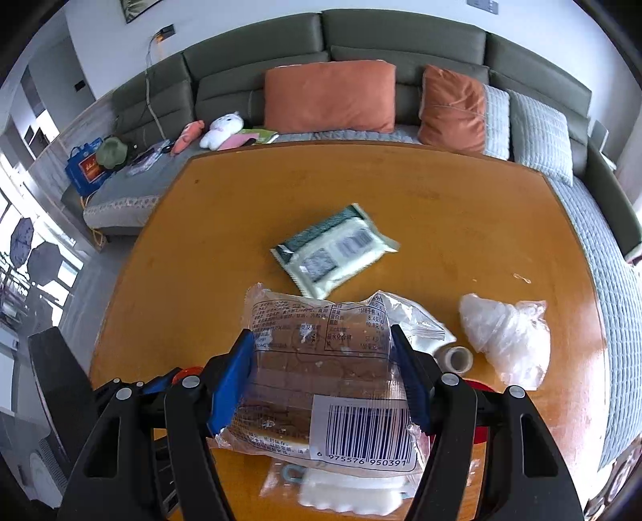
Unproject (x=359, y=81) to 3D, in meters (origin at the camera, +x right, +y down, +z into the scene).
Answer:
(0.146, -0.739, 0.743)

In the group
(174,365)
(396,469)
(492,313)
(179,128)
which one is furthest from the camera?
(179,128)

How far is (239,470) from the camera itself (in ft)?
0.538

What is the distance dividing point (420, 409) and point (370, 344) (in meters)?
0.042

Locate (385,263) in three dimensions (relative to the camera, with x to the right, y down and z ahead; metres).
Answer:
(0.069, -0.007, 0.261)

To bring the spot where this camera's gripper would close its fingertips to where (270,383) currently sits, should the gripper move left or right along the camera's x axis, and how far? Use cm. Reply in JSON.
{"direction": "left", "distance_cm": 2.4}

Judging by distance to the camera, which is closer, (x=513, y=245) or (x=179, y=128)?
(x=513, y=245)

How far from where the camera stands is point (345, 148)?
1.254 ft

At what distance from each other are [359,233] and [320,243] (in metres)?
0.042

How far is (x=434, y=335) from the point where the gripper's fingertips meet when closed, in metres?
0.115

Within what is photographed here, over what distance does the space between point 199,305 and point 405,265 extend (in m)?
0.238

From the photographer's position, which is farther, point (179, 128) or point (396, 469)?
point (179, 128)

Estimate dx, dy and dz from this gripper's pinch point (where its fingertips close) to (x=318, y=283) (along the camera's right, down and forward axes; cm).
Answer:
(-0.4, -2.3, 10.7)

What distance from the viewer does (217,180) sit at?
0.376m

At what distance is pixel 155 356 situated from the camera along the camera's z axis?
22.9 centimetres

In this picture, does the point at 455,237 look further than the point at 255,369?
Yes

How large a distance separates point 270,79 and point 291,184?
32.90 inches

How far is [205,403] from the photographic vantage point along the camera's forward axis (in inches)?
2.50

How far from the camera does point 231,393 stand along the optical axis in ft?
0.250

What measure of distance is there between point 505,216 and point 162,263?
50.0cm

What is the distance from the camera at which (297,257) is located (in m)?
0.253

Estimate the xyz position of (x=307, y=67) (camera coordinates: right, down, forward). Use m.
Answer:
(-0.060, -0.826, 0.748)

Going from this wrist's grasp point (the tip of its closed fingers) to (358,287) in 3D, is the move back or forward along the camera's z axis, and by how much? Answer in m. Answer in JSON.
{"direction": "forward", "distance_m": 0.121}

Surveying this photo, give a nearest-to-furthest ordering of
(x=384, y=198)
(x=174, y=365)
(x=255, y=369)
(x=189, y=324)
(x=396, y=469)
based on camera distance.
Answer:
1. (x=396, y=469)
2. (x=255, y=369)
3. (x=174, y=365)
4. (x=189, y=324)
5. (x=384, y=198)

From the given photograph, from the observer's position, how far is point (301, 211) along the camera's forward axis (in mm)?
314

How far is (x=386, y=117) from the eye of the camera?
82.3cm

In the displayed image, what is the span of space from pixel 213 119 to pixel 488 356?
1399mm
